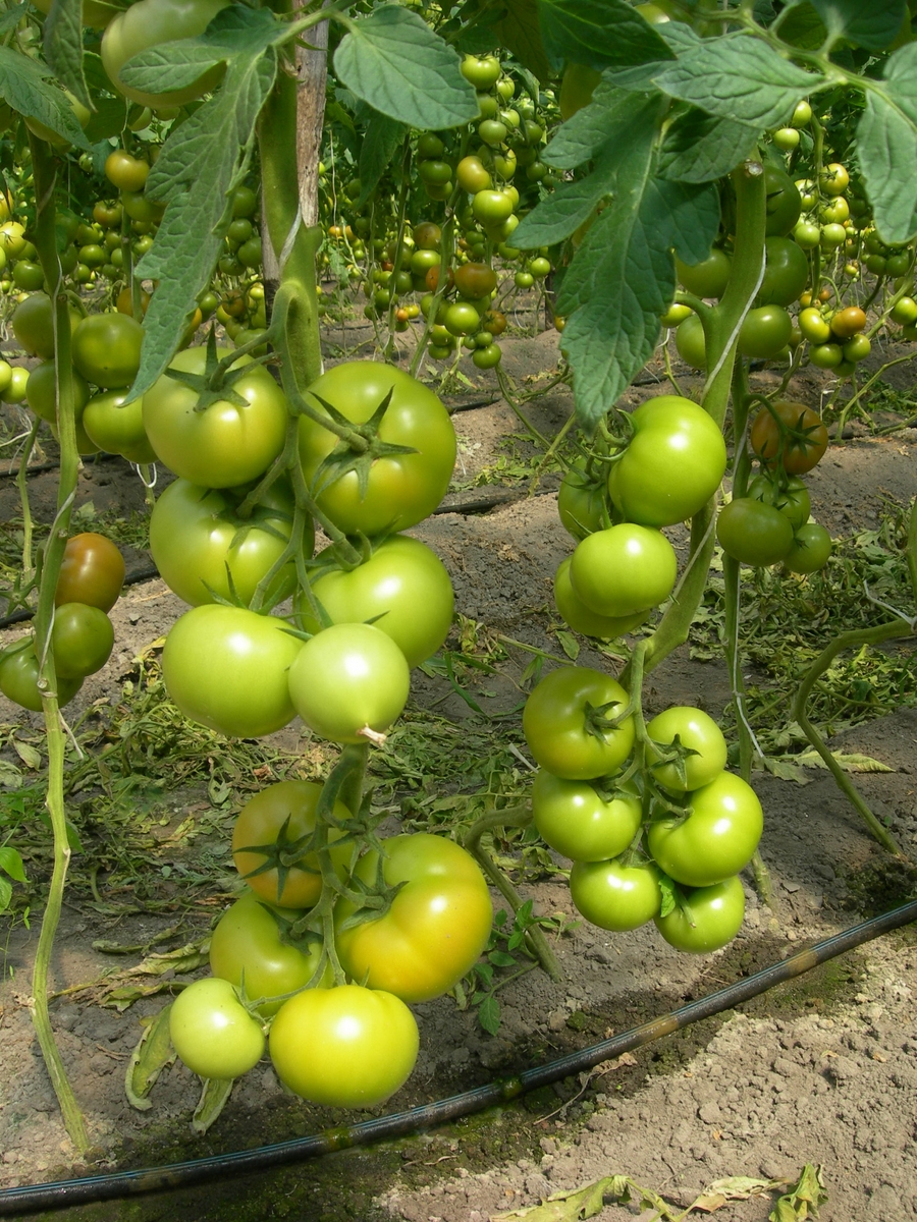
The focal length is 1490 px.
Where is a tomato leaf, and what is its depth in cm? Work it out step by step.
Pixel: (201, 184)
Opposite edges: (135, 397), (256, 12)
Span in the image = √((256 − 135)² + (397 − 12)²) = 404 px
Actual span ≈ 17.3 cm
Depth = focal length × actual span / span in the image = 1490 × 17.3 / 404 = 63.8 cm
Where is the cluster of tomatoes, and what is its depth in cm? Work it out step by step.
Pixel: (640, 811)
Opposite edges: (549, 676), (730, 940)
Span in the image = √((730 − 549)² + (940 − 676)²) = 320 px
Actual span ≈ 18.1 cm
Depth = focal length × actual span / span in the image = 1490 × 18.1 / 320 = 84.3 cm
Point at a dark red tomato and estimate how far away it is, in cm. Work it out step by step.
Pixel: (91, 572)
Opposite edges: (86, 603), (97, 534)
Span in the image = √((97 − 86)² + (603 − 534)²) = 70 px
Actual span ≈ 4.9 cm
Depth = focal length × actual span / span in the image = 1490 × 4.9 / 70 = 104.3 cm
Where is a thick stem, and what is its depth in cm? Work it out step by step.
Pixel: (44, 631)
Opposite edges: (30, 133), (81, 1153)
Span in the image = √((81 − 30)² + (1153 − 133)²) = 1021 px
Actual span ≈ 68.0 cm
Depth = focal length × actual span / span in the image = 1490 × 68.0 / 1021 = 99.2 cm
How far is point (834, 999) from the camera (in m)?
1.26
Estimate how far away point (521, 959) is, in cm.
132.8
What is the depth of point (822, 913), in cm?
137.9
